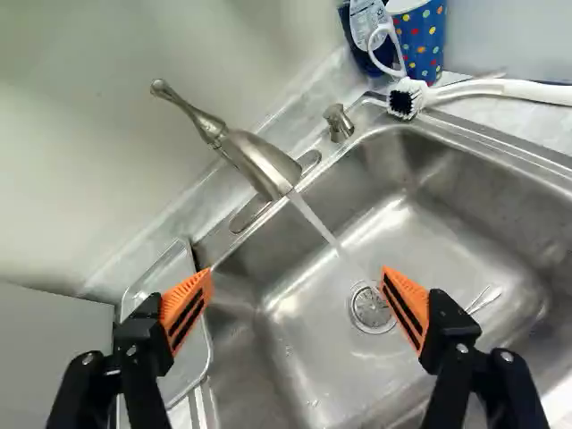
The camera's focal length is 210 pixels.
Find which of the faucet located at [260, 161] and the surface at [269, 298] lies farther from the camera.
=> surface at [269, 298]
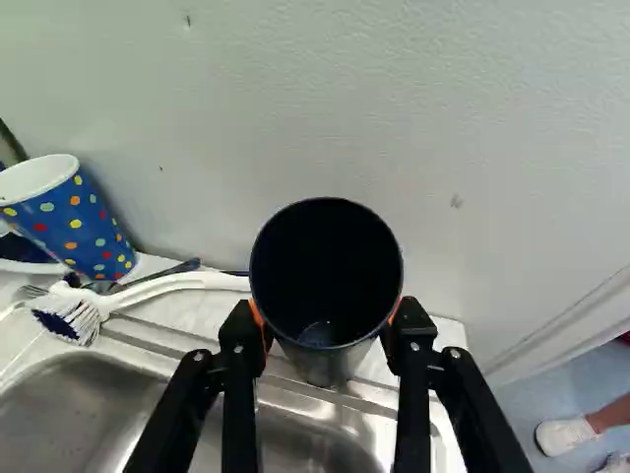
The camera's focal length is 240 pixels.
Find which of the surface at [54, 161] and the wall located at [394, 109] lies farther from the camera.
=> surface at [54, 161]
